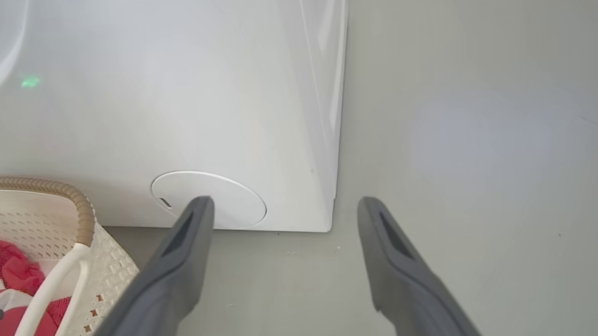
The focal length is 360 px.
**The washing machine at <133, 31> is how far from the point at <10, 32>? Tell me briefly.**
Just about 4 inches.

**camera to the washing machine at <133, 31> distance pls
Tell me briefly.**
About 7 inches from the camera.

**Tell me how far into the scene the point at <204, 103> sits, measured from the camera. Answer in a sentence.**
It's about 8 inches away.

**The point at <1, 119> and the point at <240, 285>: distance? Tell me briefly.**
~10 inches

**Identify whichever of the point at <240, 285> and the point at <1, 119> lies farther from the camera. Answer in a sentence.**
It would be the point at <240, 285>.

**How far away from the viewer does the point at <57, 176> sit? Tell me briefly.**
Looks like 12 inches.

**Report the depth value at the point at <103, 90>. Tell me briefly.**
About 8 inches.

**how far away is the point at <10, 32> from the camera in this shot
Answer in a sentence.**
The point at <10, 32> sits about 8 inches away.

